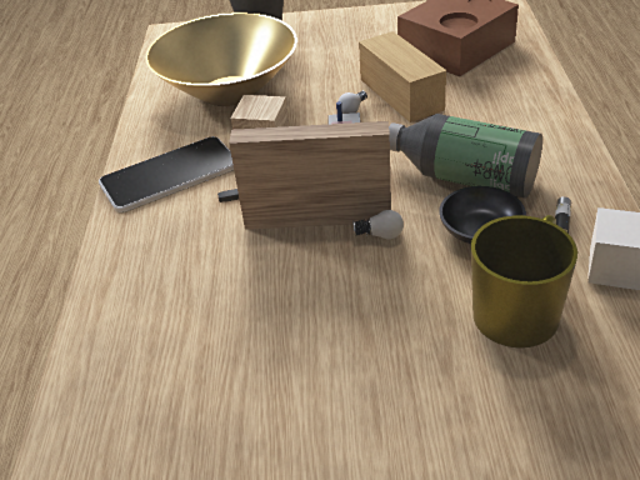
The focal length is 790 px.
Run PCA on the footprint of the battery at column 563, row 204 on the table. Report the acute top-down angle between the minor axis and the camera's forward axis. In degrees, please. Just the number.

73

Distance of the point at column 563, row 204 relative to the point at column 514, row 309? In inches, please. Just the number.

8

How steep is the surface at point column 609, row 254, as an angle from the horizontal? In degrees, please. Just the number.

90

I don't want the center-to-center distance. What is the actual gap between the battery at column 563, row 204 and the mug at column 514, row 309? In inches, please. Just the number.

2

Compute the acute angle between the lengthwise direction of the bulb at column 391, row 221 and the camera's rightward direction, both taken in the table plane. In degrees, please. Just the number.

4

